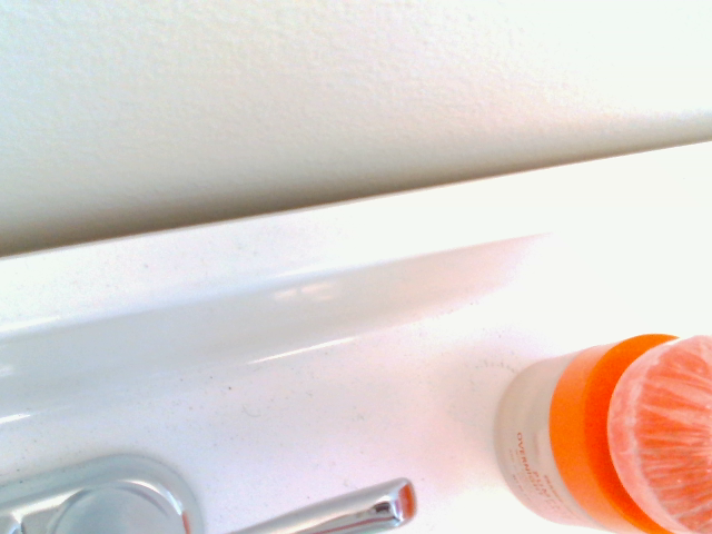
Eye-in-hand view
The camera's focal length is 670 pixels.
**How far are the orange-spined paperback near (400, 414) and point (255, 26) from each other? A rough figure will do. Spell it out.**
No orange-spined paperback in this image

**How far does the camera sit from the wall near (278, 100)? A rough figure will do. Spell it out.**
Seventeen centimetres

**Tell me the distance from the viewpoint to point (317, 394). A rough figure will do. Spell it out.**
Twenty-two centimetres

